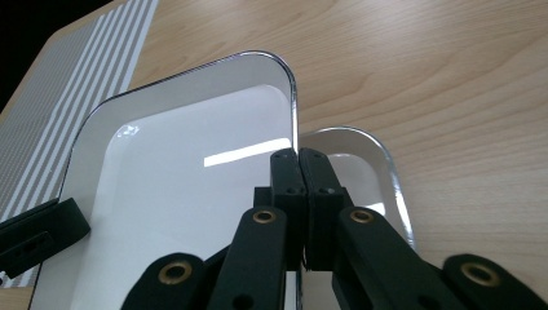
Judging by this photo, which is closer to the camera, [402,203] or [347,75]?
[402,203]

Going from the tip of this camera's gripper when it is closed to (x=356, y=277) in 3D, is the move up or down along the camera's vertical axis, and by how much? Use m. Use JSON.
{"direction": "down", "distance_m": 0.022}

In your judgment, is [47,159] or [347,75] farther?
[47,159]

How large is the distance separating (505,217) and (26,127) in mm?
557

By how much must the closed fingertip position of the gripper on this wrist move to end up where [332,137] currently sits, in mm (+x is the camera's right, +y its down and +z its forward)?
(25, -16, 48)

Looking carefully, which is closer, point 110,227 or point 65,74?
point 110,227

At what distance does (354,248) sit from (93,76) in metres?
0.449

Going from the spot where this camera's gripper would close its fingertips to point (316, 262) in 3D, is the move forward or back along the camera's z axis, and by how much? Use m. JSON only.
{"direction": "back", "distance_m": 0.035}

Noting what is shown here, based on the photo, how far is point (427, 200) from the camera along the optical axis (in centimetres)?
14.4

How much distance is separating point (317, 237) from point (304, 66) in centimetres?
17.8

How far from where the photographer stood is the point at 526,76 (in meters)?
0.152

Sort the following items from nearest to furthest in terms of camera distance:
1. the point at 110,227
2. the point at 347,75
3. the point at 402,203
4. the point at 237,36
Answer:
the point at 402,203 → the point at 110,227 → the point at 347,75 → the point at 237,36

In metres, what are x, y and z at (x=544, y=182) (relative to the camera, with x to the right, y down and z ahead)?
(0.124, 0.013, 0.128)

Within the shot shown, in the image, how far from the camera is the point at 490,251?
0.125 metres

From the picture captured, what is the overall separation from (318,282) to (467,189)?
0.288 ft

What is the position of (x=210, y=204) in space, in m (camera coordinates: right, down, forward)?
(-0.035, 0.028, 0.155)

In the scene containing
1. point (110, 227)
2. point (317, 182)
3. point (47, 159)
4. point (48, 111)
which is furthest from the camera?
point (48, 111)

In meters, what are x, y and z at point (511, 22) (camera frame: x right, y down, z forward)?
(0.144, -0.080, 0.170)

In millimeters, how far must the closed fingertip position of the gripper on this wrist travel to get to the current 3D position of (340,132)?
55

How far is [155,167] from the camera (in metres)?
0.180

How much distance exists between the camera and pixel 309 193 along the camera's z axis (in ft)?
0.255

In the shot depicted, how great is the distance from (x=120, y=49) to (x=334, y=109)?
0.350 meters

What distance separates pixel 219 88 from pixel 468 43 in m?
0.159

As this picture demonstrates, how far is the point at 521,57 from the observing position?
158mm

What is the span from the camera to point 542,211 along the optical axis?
0.124m

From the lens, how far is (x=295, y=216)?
77 millimetres

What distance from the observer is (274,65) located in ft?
0.481
